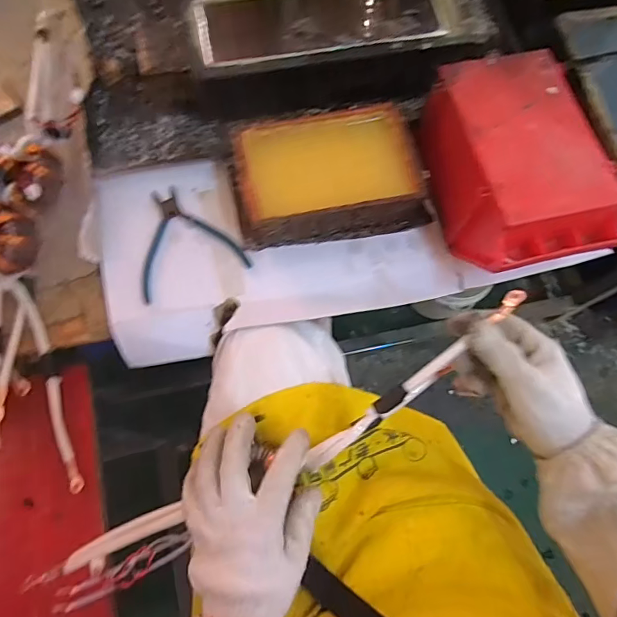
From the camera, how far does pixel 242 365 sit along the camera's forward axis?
1.503 feet

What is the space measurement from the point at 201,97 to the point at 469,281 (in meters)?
0.402

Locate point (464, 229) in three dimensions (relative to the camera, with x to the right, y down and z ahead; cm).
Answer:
(17.5, -8.9, 51.5)

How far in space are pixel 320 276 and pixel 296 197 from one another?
98 millimetres

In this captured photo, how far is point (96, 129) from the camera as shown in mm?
595

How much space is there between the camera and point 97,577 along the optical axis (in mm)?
405

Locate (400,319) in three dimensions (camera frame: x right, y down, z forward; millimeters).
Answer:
(276, 32, 1373)

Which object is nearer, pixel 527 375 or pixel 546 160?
pixel 527 375

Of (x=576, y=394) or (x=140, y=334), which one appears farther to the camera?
(x=140, y=334)

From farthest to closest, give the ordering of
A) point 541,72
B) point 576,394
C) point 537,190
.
point 541,72 → point 537,190 → point 576,394

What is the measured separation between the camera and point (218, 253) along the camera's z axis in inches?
21.24

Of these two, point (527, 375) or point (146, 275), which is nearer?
point (527, 375)

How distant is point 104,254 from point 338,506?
0.375 m

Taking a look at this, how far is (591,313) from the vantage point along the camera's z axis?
52.30 inches

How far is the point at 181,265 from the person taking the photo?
21.05 inches

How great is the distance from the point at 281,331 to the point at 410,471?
192 mm

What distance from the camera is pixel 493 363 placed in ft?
1.243

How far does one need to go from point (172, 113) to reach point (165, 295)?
10.14 inches

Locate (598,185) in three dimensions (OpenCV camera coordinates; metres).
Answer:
(0.293, -0.124, 0.464)

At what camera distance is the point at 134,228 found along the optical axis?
0.543 meters

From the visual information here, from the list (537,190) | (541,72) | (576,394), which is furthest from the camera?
(541,72)

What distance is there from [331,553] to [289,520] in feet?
0.206

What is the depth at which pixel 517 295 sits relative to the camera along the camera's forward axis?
0.385 meters
